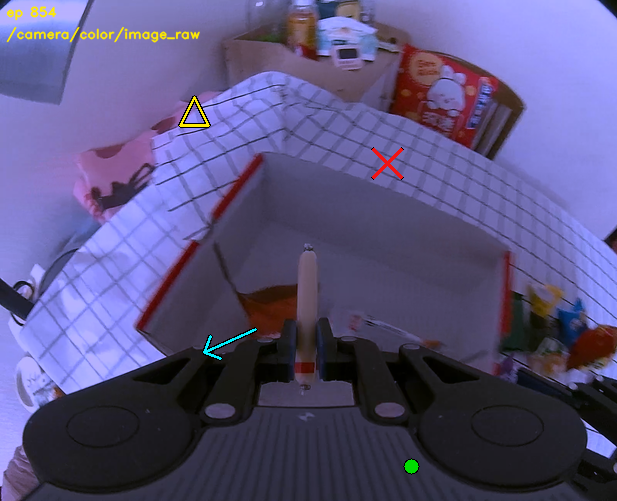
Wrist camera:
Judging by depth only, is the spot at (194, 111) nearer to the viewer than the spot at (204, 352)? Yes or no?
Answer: no
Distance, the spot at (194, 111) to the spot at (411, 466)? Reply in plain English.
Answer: About 53.0 centimeters.
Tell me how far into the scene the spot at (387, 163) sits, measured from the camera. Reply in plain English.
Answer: It's 43.5 centimeters away.
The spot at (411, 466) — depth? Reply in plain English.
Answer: I'd say 4.0 centimeters.
